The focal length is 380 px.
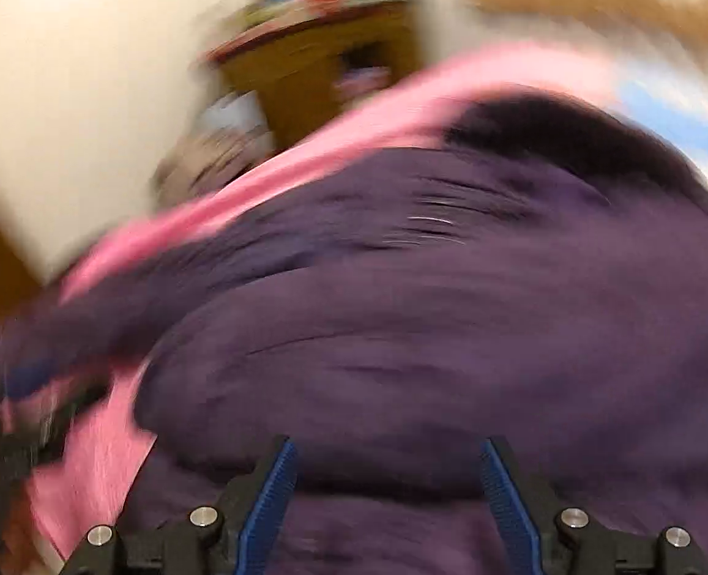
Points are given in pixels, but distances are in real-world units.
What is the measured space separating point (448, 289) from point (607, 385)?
0.101 meters

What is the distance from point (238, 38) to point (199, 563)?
6.430 ft

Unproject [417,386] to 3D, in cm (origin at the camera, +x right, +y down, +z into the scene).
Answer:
(3.0, 4.6, 16.9)

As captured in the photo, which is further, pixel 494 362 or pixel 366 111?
pixel 366 111

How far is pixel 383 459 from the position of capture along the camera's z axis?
15.6 centimetres

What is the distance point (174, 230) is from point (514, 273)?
0.419 metres

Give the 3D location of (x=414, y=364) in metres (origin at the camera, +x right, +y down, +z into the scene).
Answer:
(0.029, 0.037, 0.176)

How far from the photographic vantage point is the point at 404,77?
1926 mm

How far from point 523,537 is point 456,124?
358 mm

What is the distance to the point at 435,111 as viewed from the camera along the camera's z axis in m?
0.493

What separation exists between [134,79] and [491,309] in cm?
188.6

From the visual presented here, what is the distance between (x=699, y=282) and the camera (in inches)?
6.39

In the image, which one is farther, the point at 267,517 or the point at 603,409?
the point at 603,409

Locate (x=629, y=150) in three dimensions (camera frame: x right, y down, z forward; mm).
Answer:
(243, -136, 255)

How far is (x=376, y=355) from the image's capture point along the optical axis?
186 mm

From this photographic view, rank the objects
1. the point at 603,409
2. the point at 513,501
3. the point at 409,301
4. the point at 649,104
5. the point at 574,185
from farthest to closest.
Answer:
the point at 649,104
the point at 574,185
the point at 409,301
the point at 603,409
the point at 513,501

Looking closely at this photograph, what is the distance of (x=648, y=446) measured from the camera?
12.4 cm

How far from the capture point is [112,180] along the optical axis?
1410 millimetres

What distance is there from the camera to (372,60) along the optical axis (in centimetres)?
188.9

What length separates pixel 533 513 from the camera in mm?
64

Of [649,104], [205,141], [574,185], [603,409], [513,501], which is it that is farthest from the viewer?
[205,141]

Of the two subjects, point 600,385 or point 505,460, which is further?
point 600,385

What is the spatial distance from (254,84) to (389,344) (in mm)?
1735
